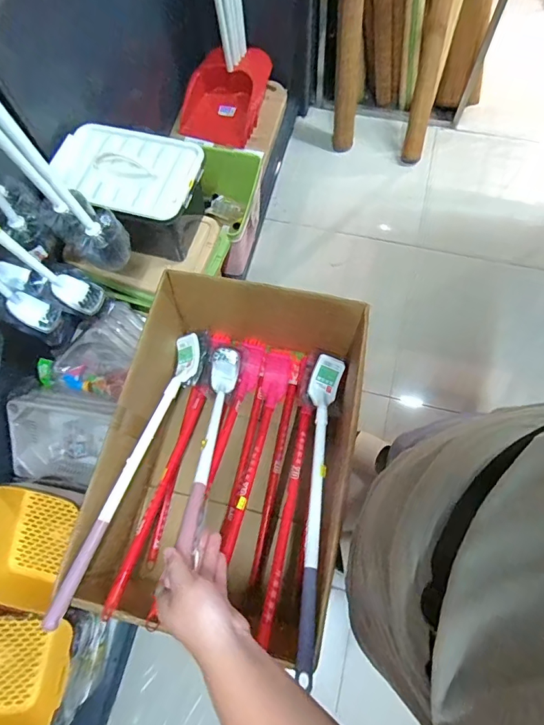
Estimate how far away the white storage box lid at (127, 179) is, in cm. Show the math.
Endpoints: (52, 158), (194, 185)
Physical size ≈ 34.0 cm
Apparent size = sqrt((194 - 52)^2 + (185 - 158)^2) = 145 px
Focal length ≈ 440 px
Distance = focal length * physical size / apparent size = 440 * 34.0 / 145 = 103.2 cm
